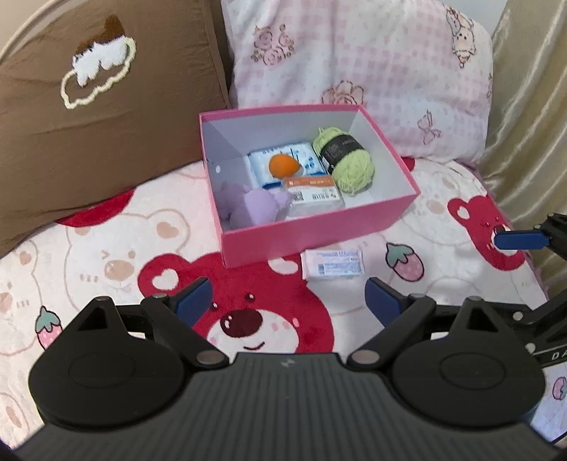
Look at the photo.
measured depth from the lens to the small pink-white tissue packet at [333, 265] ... 36.7cm
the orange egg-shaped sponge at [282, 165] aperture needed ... 4.3cm
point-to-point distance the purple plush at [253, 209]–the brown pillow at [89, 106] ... 30.9cm
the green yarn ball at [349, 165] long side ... 12.4cm
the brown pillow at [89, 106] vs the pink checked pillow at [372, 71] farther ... the pink checked pillow
